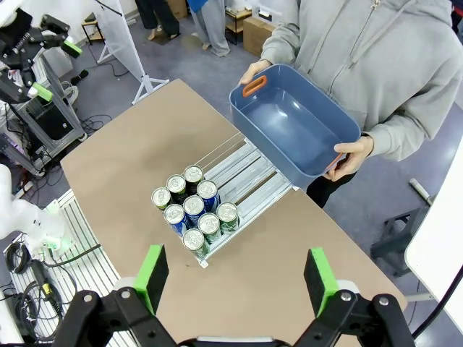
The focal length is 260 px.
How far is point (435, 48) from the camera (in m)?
0.35
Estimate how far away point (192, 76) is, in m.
2.22
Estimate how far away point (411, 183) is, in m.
1.72
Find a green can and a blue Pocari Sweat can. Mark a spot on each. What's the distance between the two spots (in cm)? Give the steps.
Green can: pixel (227, 210), depth ≈ 62.4 cm
Blue Pocari Sweat can: pixel (174, 212), depth ≈ 62.2 cm
Offset in the image plane ≈ 12.9 cm
Depth offset = 62.4 - 62.2 = 0.2 cm
Distance = sqrt(offset in the image plane^2 + depth offset^2) = sqrt(12.9^2 + 0.2^2) = 12.9 cm
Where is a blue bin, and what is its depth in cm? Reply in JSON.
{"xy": [294, 124], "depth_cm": 66.0}
